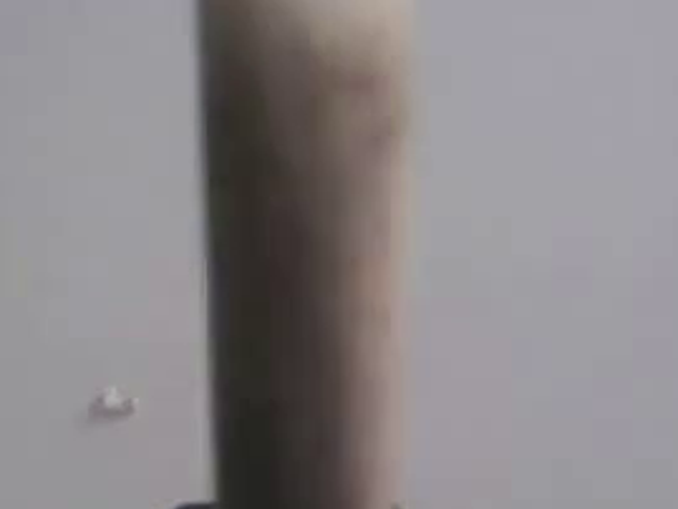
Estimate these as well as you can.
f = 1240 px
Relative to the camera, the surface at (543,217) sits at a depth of 545 mm.
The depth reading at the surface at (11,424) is 645 mm.
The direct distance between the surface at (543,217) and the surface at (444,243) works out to 45 mm.
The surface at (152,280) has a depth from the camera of 599 mm.
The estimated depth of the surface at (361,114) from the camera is 63 mm.
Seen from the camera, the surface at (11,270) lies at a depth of 615 mm.
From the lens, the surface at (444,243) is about 558 mm away.
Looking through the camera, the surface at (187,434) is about 622 mm away.
